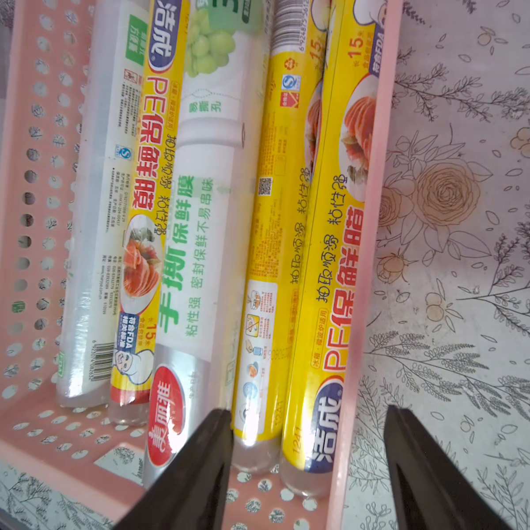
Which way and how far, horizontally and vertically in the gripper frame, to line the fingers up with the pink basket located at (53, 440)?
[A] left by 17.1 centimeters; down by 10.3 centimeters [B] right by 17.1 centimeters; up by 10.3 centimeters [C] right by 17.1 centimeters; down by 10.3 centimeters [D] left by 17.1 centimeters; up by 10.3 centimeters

[A] left by 17.1 centimeters; down by 10.3 centimeters

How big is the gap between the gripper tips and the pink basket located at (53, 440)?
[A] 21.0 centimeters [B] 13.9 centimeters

[A] 21.0 centimeters

